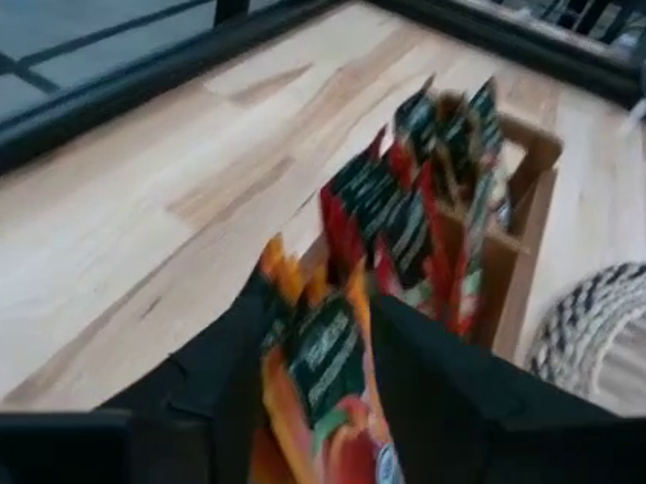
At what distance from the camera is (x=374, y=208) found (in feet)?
0.60

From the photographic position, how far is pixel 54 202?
228 mm

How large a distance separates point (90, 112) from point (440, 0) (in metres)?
0.45

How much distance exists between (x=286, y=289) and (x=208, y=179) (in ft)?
0.47

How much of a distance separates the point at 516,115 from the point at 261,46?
0.22 metres

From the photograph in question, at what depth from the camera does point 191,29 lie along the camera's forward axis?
7.344 ft

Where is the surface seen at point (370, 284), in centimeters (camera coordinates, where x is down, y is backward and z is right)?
(1.3, -15.7, 1.4)

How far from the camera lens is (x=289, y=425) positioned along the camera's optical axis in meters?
0.11

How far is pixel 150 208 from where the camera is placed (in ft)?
0.80

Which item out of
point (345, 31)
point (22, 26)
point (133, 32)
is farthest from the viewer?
point (133, 32)

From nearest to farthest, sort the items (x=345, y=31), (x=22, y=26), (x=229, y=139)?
(x=229, y=139) < (x=345, y=31) < (x=22, y=26)

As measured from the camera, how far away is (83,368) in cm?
17.5

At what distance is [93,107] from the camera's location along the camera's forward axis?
0.27 m

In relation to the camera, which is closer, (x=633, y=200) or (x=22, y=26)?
(x=633, y=200)

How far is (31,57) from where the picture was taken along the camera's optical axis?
5.736ft

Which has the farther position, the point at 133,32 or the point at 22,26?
the point at 133,32

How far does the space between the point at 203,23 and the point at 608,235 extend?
7.821 feet

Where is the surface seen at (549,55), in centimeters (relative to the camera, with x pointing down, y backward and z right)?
(-18.7, -51.3, 22.5)

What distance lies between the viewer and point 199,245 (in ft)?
0.77

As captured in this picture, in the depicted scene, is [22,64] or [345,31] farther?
[22,64]

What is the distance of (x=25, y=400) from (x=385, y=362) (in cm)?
13.6

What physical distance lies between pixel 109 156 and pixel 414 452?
0.24 metres

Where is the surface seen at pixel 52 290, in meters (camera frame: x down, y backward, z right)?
(0.020, -0.194, -0.112)
